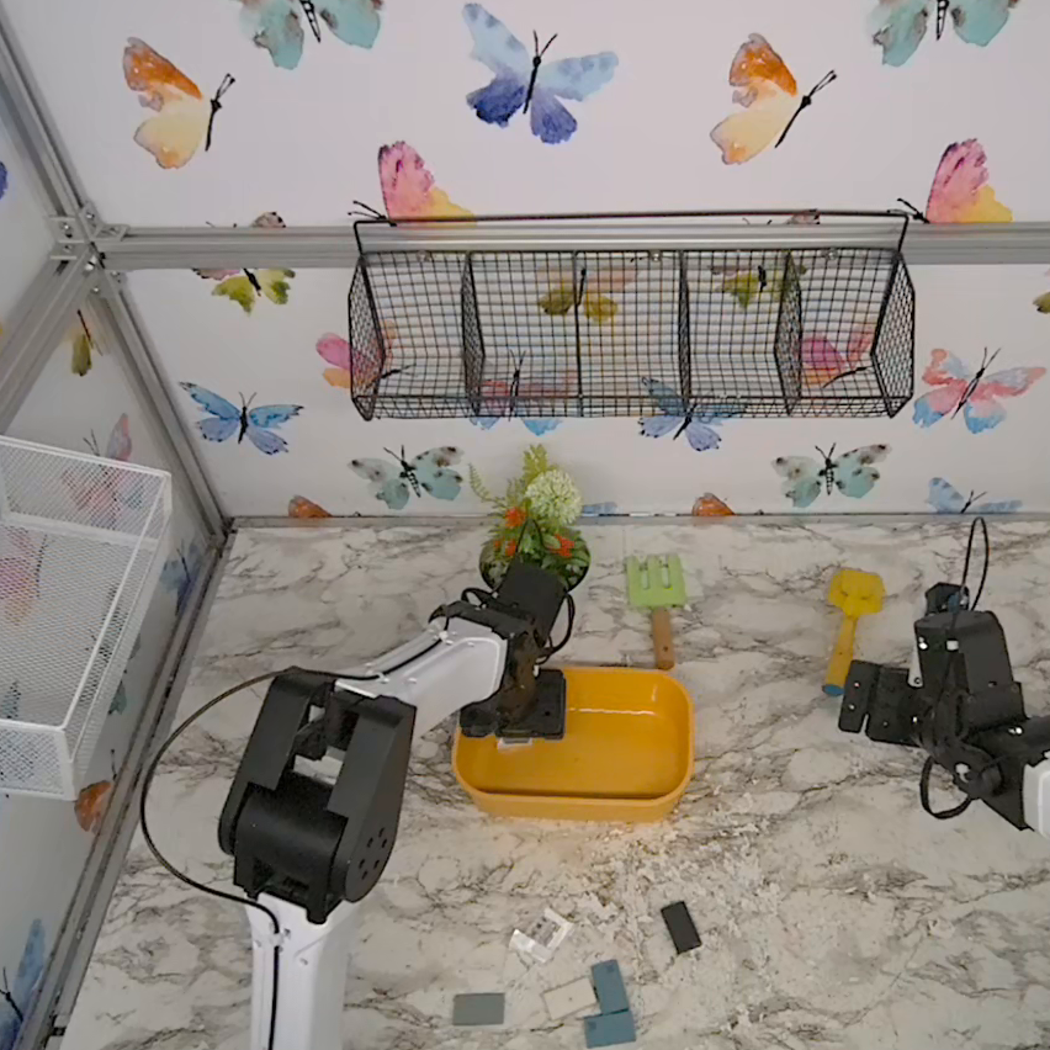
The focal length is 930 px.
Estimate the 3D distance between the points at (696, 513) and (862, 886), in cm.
56.0
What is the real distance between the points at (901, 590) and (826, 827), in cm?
34.9
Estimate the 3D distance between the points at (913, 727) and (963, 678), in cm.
10.1
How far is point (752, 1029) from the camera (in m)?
0.84
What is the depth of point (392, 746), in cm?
56.2
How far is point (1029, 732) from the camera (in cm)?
65.5
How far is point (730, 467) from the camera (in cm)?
121.5
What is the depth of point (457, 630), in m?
0.74
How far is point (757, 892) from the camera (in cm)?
91.4
